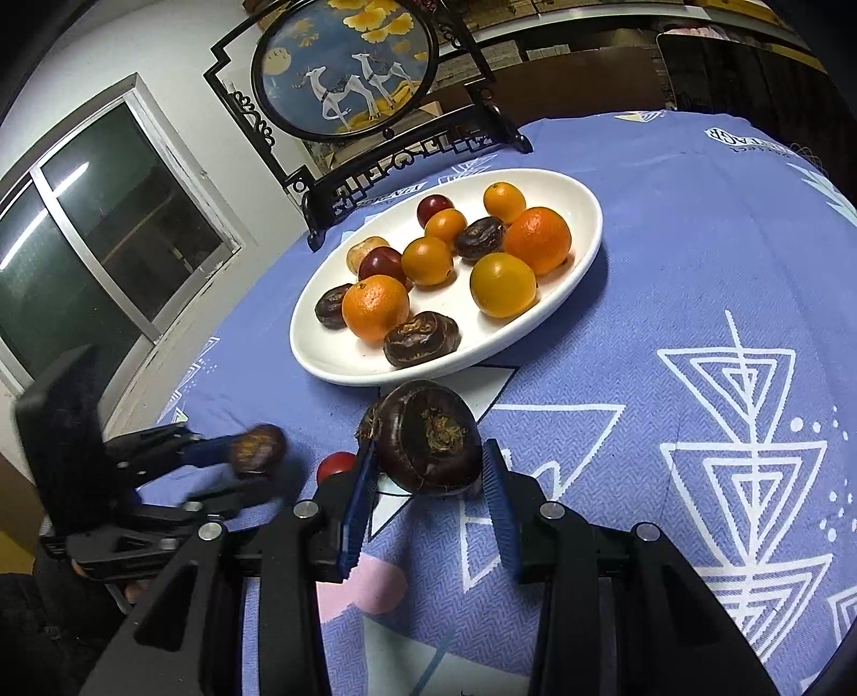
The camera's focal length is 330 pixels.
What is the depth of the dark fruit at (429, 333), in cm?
18.2
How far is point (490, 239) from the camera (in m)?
0.22
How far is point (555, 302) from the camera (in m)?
0.14
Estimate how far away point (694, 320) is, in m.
0.13
